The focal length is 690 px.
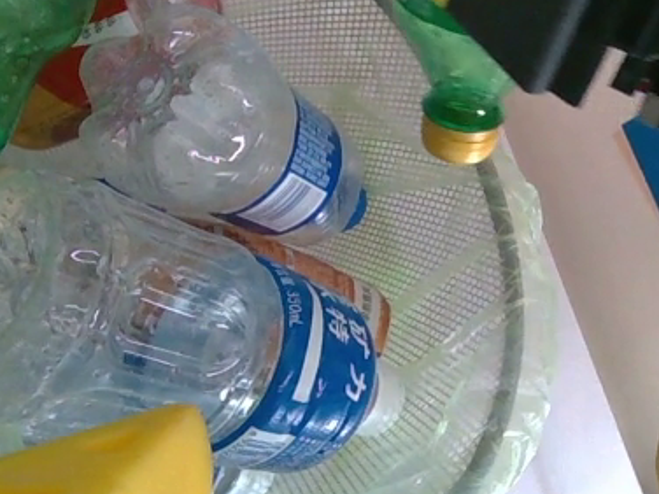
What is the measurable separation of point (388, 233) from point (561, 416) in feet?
1.639

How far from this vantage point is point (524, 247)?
0.917ft

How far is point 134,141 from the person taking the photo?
21.0 cm

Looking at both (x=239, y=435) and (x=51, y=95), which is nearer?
(x=239, y=435)

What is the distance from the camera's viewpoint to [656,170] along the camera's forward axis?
817mm

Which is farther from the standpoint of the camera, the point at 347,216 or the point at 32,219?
the point at 347,216

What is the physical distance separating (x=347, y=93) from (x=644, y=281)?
64.8 cm

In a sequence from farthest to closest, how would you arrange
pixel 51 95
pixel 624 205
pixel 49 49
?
pixel 624 205
pixel 51 95
pixel 49 49

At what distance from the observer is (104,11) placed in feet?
0.774

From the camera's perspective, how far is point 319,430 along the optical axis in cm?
21.7

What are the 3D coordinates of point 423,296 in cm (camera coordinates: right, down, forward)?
(4.2, 2.2, 30.6)

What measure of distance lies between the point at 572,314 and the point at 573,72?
711 millimetres

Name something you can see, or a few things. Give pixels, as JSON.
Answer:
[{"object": "clear bottles", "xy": [193, 342]}]

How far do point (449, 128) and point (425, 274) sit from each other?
0.091m

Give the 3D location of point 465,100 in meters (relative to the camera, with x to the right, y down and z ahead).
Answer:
(0.046, -0.050, 0.229)

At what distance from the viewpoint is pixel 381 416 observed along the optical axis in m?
0.260

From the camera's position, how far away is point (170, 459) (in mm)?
88

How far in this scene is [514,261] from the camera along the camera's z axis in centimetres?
27.8
